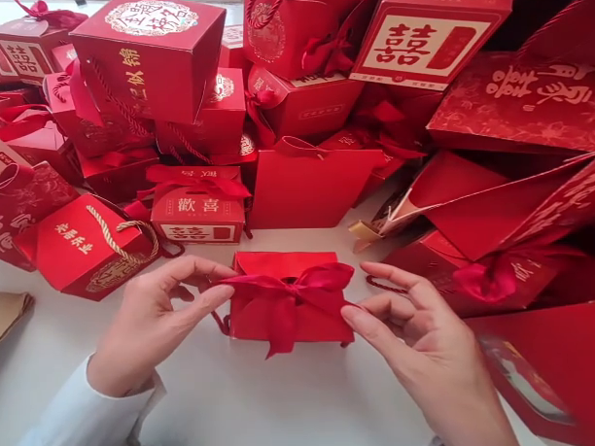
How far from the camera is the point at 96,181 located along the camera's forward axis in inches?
12.06

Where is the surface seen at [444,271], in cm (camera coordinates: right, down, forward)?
(12.7, 5.5, 34.6)

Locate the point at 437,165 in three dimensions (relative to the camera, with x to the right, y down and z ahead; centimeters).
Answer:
(15.0, -8.9, 38.6)

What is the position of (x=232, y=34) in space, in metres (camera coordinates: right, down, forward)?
(-0.074, -0.307, 0.327)

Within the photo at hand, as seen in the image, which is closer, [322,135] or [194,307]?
[194,307]

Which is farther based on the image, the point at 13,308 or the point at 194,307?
the point at 13,308

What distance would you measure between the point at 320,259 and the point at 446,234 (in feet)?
0.401

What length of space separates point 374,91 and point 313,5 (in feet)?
0.458

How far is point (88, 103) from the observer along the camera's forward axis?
18.9 cm

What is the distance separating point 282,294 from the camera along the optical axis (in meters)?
0.259

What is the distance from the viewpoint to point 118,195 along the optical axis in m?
0.333

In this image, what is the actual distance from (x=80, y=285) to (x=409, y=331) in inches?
10.73

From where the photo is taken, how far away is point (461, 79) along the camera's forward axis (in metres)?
0.332

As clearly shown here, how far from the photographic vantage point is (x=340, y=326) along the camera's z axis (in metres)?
0.270

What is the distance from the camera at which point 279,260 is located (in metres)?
0.286

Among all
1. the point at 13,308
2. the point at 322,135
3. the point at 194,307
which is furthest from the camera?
the point at 322,135

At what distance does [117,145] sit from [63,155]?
0.087 meters

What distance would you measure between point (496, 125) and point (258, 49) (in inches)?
9.82

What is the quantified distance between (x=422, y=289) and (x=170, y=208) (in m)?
0.222

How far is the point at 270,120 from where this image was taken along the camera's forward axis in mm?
351

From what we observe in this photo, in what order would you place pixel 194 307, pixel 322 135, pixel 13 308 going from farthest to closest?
pixel 322 135, pixel 13 308, pixel 194 307

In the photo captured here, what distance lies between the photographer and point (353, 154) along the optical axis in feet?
0.985
